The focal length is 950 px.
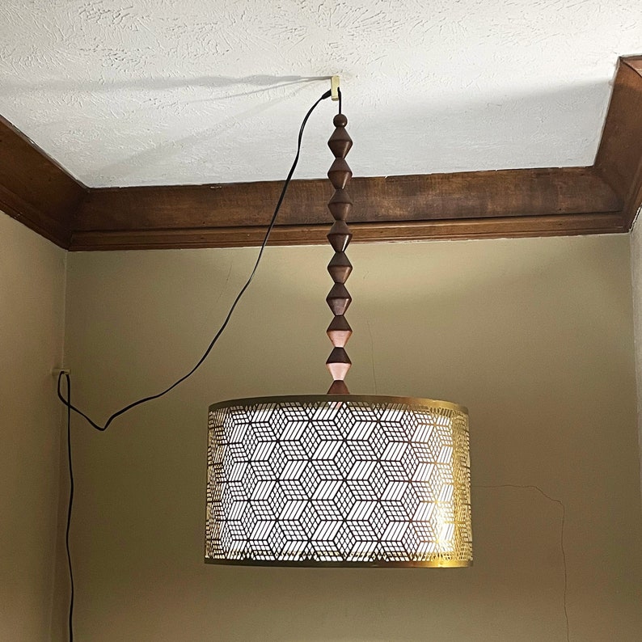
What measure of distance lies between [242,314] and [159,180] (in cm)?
39

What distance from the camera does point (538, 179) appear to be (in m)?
2.28

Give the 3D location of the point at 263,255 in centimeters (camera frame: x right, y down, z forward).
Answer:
(-15, -17, 244)

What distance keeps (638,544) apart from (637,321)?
0.51 metres

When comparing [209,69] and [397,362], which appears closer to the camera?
[209,69]

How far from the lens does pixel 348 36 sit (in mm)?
1598

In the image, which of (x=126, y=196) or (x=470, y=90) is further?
(x=126, y=196)

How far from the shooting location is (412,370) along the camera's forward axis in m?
2.32

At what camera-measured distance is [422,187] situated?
2.31 meters

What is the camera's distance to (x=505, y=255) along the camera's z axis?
2342 mm

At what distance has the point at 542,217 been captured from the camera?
2.30 m

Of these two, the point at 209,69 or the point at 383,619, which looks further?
the point at 383,619

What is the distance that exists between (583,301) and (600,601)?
2.28 ft

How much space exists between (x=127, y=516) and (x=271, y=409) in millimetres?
1014

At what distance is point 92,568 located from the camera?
2.34 m

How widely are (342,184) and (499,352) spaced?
77 cm

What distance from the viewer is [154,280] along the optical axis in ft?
8.11

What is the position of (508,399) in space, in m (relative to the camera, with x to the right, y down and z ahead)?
(0.45, 0.19, 2.27)

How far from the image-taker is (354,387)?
2.33 metres

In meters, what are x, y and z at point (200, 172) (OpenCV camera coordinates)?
(-0.29, -0.36, 2.28)

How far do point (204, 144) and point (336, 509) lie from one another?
0.97 metres
